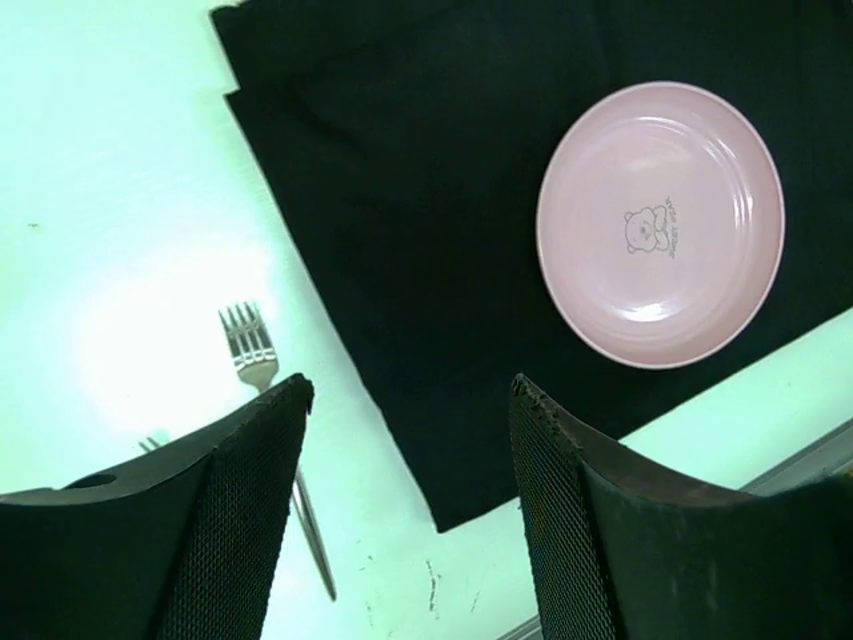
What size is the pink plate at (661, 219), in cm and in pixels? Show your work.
Real size ≈ 20.1 cm
Edges: (661, 83), (661, 367)
Size in the image = 367 − 83 = 284 px
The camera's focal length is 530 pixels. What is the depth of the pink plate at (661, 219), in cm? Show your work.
Distance = focal length × real size ÷ size in the image = 530 × 20.1 ÷ 284 = 37.5 cm
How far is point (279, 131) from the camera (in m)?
0.33
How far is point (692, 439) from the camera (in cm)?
42.7
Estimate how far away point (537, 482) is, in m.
0.11
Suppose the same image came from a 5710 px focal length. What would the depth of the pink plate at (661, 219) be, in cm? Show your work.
Distance = focal length × real size ÷ size in the image = 5710 × 20.1 ÷ 284 = 404.1 cm
